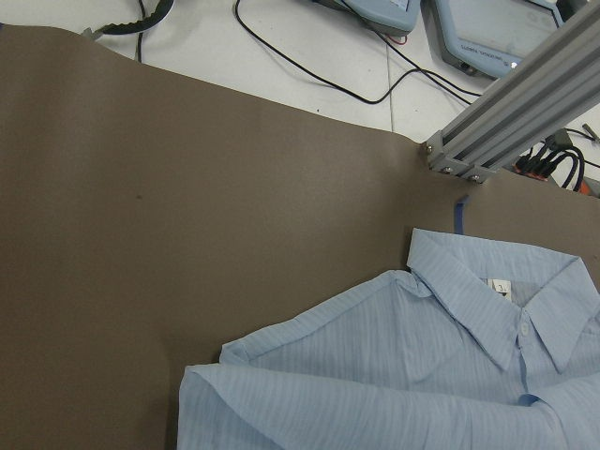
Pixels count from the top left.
measured depth of pixel (74, 175) (m) = 0.29
lens-to-pixel (39, 318) distance (m) = 0.25
pixel (422, 186) distance to camera (m) = 0.41
additional distance pixel (387, 193) beyond pixel (78, 128) (m) = 0.08
direct distance pixel (74, 175)–pixel (78, 128) (m) = 0.04
true distance pixel (387, 193) to pixel (212, 124) (m) = 0.16
lens-to-pixel (212, 124) distance (m) = 0.35
pixel (485, 96) depth from viewpoint (m) = 0.36
